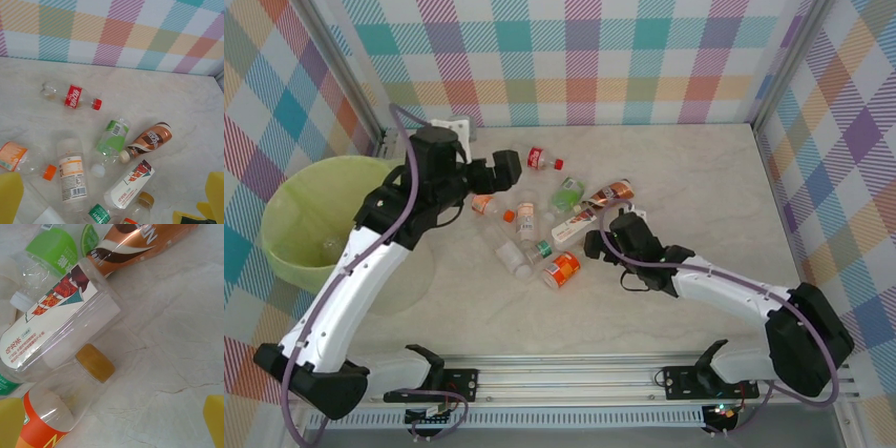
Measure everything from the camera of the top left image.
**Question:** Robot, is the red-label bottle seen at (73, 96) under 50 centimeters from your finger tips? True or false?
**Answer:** true

